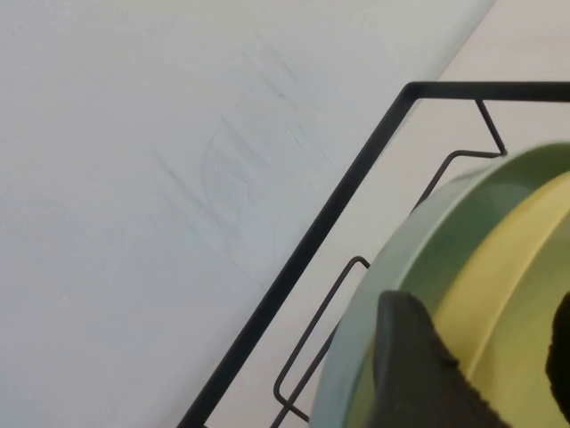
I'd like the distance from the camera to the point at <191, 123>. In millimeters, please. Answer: ~384 millimeters
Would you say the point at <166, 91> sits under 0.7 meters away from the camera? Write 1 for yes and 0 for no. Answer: 1
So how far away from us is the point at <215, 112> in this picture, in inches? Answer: ~15.4 inches
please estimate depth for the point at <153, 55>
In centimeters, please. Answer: ~36.4 centimeters
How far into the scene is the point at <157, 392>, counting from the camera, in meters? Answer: ~0.415 meters
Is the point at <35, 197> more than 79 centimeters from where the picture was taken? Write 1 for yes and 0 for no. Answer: 0
